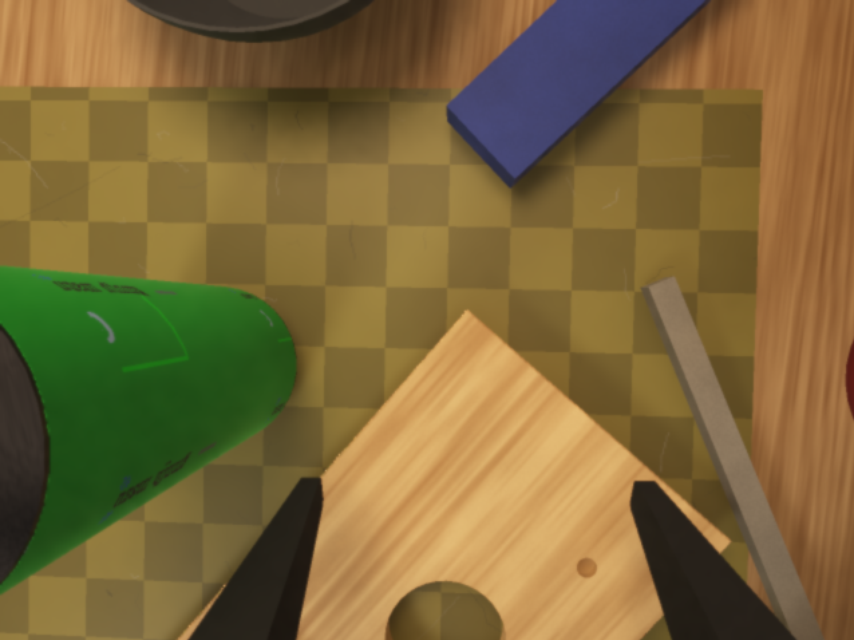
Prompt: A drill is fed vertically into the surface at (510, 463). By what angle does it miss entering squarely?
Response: 0°

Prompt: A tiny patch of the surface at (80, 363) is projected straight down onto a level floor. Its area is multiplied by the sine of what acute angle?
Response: 0°

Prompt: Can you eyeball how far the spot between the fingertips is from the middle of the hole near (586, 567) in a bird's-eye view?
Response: 5.0 cm

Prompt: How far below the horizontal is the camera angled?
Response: 87°

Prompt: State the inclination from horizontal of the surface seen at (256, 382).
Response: 90°

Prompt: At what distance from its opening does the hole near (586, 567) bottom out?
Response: 0.4 cm

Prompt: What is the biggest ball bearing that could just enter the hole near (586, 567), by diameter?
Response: 0.7 cm

